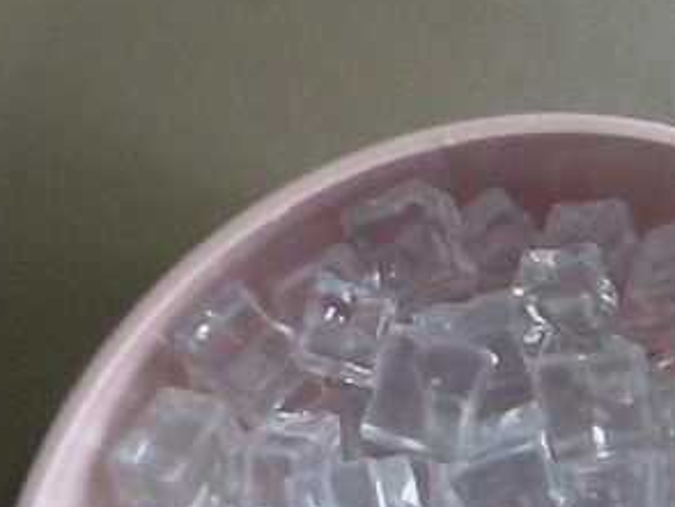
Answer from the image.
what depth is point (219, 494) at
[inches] 9.5 in.
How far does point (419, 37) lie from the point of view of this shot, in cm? 28.6 cm.
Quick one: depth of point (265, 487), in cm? 23.9 cm.
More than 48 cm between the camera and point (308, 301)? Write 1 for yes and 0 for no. 0
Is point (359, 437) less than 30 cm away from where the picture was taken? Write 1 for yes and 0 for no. 1
